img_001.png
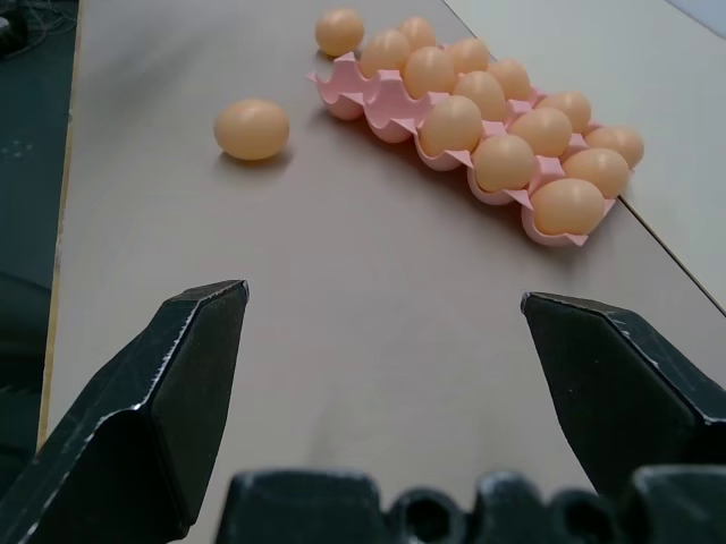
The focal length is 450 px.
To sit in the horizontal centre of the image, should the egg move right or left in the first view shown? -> right
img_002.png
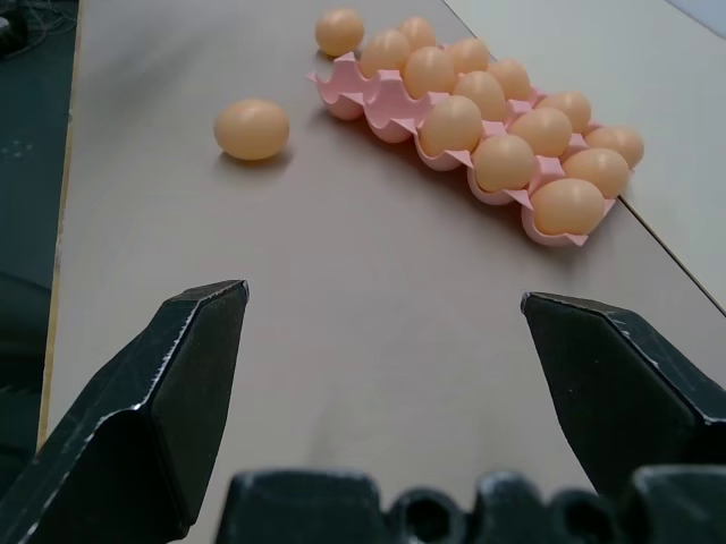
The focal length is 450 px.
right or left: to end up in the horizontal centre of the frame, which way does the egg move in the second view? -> right
